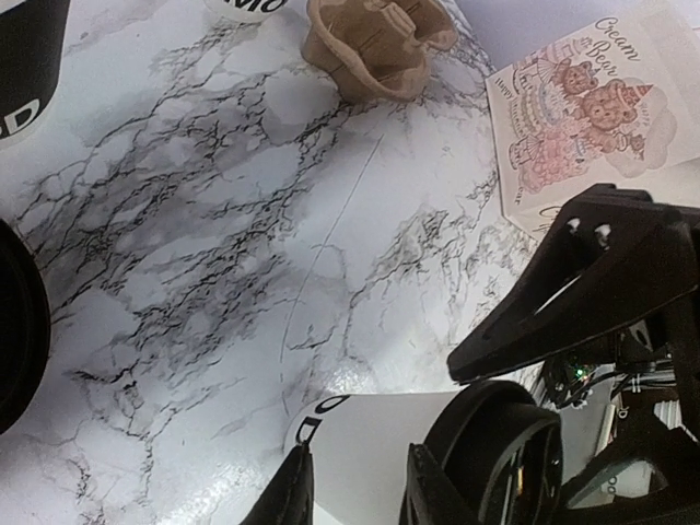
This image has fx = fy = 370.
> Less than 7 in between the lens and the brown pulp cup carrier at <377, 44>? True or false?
false
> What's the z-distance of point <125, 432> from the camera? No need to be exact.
5 in
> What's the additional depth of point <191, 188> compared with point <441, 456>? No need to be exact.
3 in
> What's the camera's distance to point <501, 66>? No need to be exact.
19 in
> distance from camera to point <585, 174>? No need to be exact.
12 in
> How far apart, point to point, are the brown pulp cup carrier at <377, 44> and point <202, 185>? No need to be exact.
8 in
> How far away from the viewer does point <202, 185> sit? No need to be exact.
7 in
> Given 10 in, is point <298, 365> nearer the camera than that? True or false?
true
